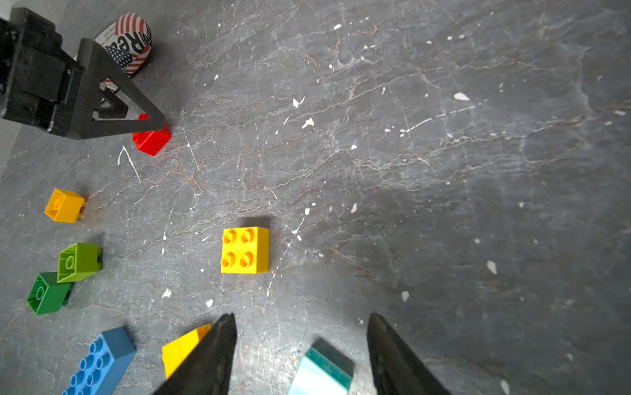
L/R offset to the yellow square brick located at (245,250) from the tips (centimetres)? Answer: left by 4.5cm
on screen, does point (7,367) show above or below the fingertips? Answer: below
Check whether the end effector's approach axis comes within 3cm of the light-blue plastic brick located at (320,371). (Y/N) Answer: N
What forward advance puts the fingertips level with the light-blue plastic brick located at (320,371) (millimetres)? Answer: about 15mm
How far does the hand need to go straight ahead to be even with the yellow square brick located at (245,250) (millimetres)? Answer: about 70mm
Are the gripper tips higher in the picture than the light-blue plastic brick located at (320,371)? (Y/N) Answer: Y
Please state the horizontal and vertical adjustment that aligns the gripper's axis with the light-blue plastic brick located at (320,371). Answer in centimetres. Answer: right by 1.0cm, then down by 6.3cm
